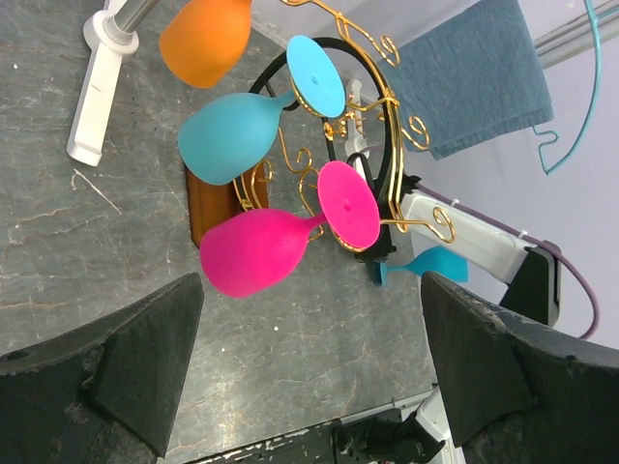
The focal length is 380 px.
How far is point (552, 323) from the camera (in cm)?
44.6
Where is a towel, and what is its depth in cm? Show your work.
Position in the image: (469, 76)
Edge pixels: (444, 23), (486, 139)
Span in pixels = √((486 - 444)² + (139 - 23)²) = 123 px
Physical span ≈ 19.5 cm
Distance from the camera = focal length × physical span / span in pixels = 380 × 19.5 / 123 = 60.2 cm
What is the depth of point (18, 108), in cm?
39.7
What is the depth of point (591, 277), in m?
0.726
